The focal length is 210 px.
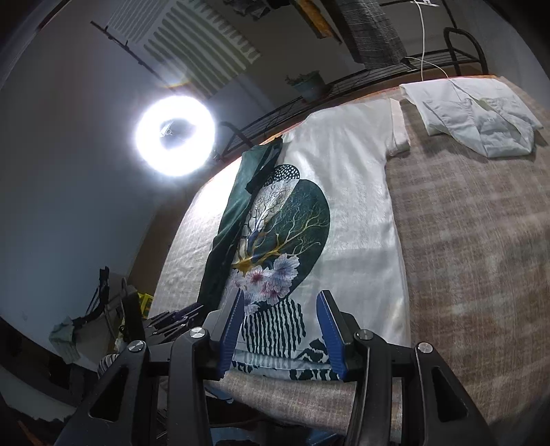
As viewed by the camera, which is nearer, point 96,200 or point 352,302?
point 352,302

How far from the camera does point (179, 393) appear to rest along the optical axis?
0.044 m

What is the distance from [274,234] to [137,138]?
24.35 inches

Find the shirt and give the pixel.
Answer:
(347, 205)

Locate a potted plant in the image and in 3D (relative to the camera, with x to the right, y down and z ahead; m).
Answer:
(310, 84), at (0.147, -0.679, 0.740)

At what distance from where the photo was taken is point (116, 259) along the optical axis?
2.076 m

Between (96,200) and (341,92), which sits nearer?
(341,92)

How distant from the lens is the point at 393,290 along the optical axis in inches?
7.40

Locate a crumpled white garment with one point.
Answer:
(481,113)

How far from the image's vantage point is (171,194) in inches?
97.94

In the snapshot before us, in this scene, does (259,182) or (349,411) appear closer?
(349,411)

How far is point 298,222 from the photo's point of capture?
12.92 inches

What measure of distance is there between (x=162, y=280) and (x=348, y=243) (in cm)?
60.9

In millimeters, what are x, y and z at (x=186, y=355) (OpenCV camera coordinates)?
(-32, 42, 62)

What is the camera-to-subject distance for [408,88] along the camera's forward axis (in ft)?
0.913

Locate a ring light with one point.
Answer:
(176, 135)

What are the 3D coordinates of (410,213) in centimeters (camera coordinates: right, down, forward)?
(16.2, -3.0, 21.9)

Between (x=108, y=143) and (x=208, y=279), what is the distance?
8.291 ft

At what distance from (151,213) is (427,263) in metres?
2.958

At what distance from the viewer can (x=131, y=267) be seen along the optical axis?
7.386 feet

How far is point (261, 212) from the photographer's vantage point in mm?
409
